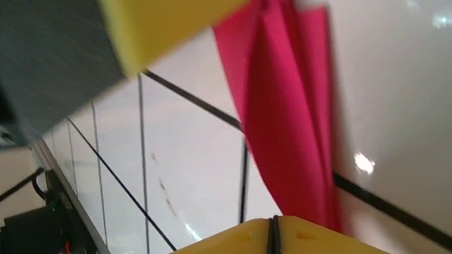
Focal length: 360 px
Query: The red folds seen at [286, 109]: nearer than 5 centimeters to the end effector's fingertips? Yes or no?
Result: Yes.
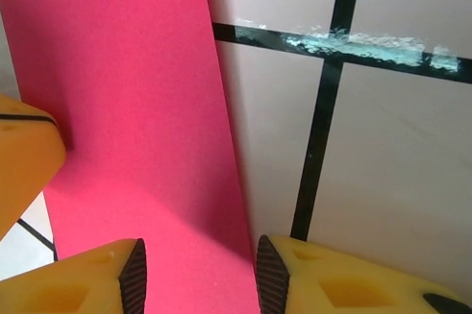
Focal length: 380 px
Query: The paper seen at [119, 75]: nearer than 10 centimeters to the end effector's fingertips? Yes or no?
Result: Yes.
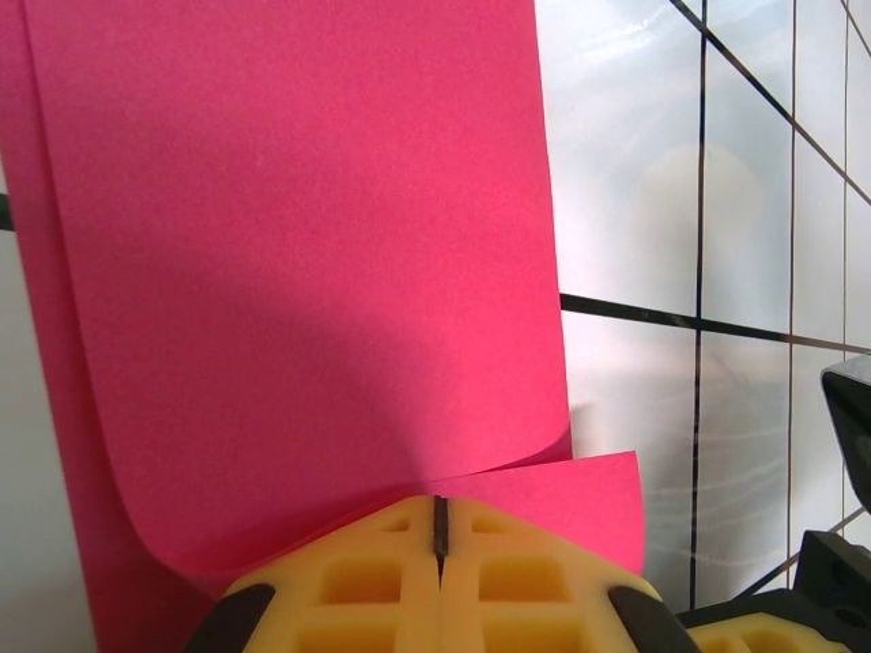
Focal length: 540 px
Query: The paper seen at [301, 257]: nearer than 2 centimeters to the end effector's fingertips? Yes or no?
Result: No.
